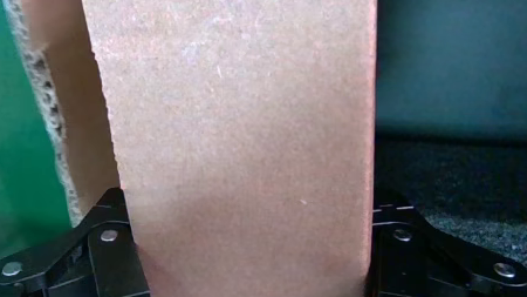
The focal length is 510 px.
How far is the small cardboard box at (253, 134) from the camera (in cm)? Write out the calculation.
True span ~ 5.7 cm
Opposite edges: (111, 134), (372, 134)
Span in the image = 372 - 111 = 261 px
Depth = focal length * true span / span in the image = 510 * 5.7 / 261 = 11.1 cm
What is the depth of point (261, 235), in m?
0.119
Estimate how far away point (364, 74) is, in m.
0.100
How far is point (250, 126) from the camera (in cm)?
10.9
